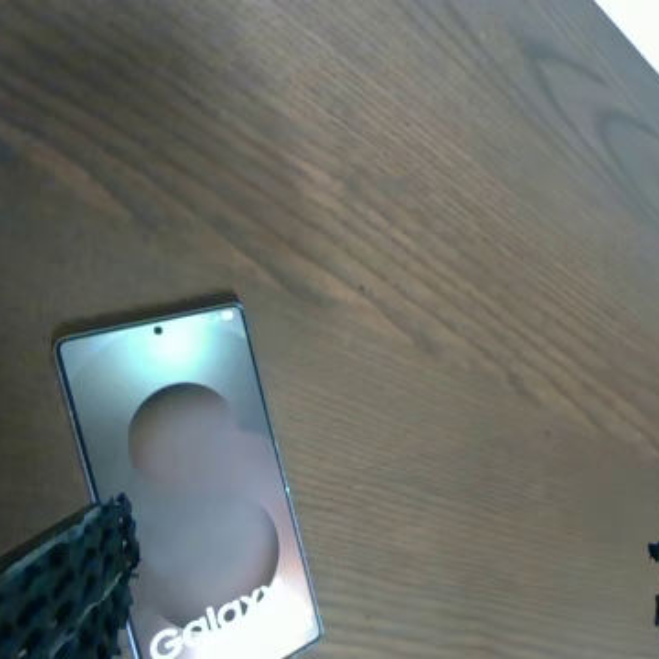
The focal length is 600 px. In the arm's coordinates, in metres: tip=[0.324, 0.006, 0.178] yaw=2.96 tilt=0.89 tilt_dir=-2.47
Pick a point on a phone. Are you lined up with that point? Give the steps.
Phone: pixel (160, 378)
Going straight down, the gripper lands at: (117, 473)
Gap right in the picture ~ 0.012 m
Gap up in the picture ~ 0.038 m
Picture right, in the arm's axes = (cos(yaw), sin(yaw)) = (cos(2.96), sin(2.96)) = (-0.984, 0.181)
Picture up, in the arm's axes = (-sin(yaw), cos(yaw)) = (-0.181, -0.984)
Move = gap right * picture right + gap up * picture up = 0.012 * (-0.984, 0.181) + 0.038 * (-0.181, -0.984) = (-0.019, -0.035) m
Target = tip + move = (0.324, 0.006) + (-0.019, -0.035) = (0.305, -0.029) m
Distance to move = sqrt((-0.019)**2 + (-0.035)**2) = 0.040 m
Lined up (within 0.02 m)? 0.040 >= 0.02, so no
